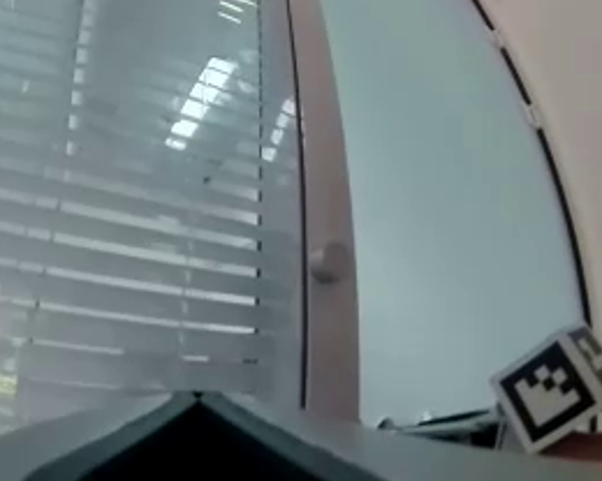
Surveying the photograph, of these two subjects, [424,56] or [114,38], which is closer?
[114,38]

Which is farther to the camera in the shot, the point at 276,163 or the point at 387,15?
the point at 387,15

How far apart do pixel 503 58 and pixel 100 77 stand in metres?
1.313

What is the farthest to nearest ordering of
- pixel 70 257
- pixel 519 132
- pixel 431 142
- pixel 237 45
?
pixel 519 132 > pixel 431 142 > pixel 237 45 > pixel 70 257

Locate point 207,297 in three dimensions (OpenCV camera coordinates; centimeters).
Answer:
(-6.4, 4.0, 23.5)

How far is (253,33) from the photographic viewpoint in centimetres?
32.3

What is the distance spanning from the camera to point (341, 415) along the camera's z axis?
24.9 cm

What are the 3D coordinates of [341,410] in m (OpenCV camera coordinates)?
(0.033, 0.124, 0.250)

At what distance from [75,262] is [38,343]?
56mm

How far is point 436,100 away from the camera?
2.383ft

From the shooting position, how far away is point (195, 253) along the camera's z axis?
0.237 meters

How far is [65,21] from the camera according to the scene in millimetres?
206

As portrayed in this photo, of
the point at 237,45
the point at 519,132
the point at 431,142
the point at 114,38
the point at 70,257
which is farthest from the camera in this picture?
the point at 519,132

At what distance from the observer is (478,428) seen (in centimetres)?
26.8

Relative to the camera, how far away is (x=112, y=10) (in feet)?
0.769

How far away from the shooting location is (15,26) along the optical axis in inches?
7.02

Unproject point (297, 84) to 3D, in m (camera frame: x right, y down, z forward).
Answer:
(0.001, -0.152, 0.327)

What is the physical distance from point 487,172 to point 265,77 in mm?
629

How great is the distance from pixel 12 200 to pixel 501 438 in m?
0.387

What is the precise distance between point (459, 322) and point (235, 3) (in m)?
0.578

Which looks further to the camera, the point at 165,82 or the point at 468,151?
the point at 468,151

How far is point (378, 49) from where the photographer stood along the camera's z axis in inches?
26.69

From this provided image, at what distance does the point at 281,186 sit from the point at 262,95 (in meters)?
0.092
